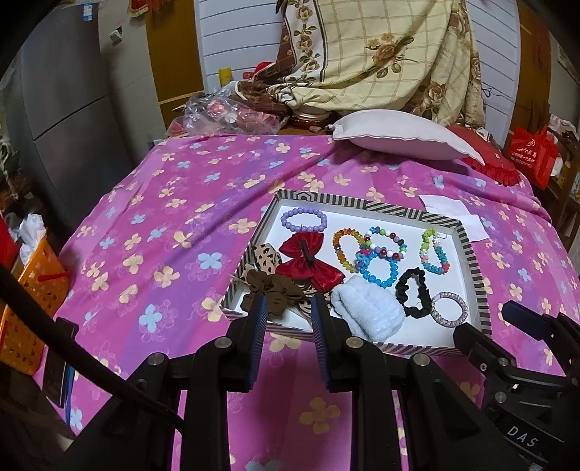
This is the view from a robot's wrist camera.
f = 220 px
Is the striped tray at (475, 275) more than 400 millimetres from where the picture was taken?
No
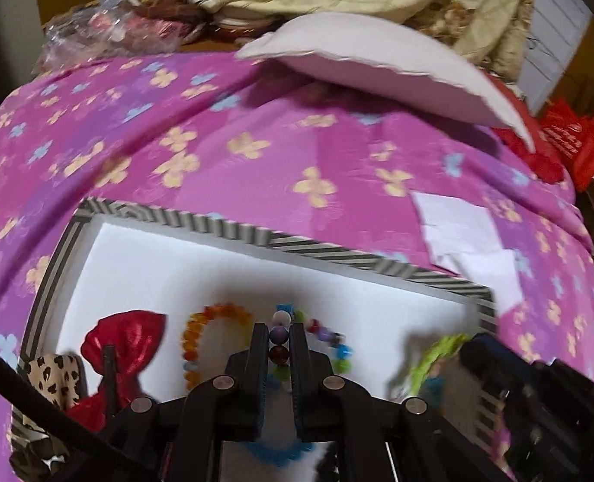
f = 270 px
Is the tray at (232, 233) more than 300 millimetres from where the picture was taken?
No
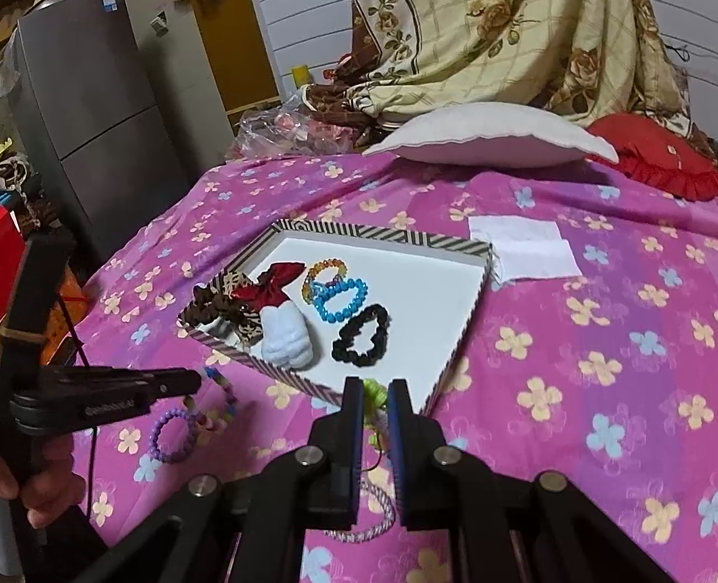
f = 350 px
Is pixel (482, 236) more than 300 millimetres from where the picture was taken?
Yes
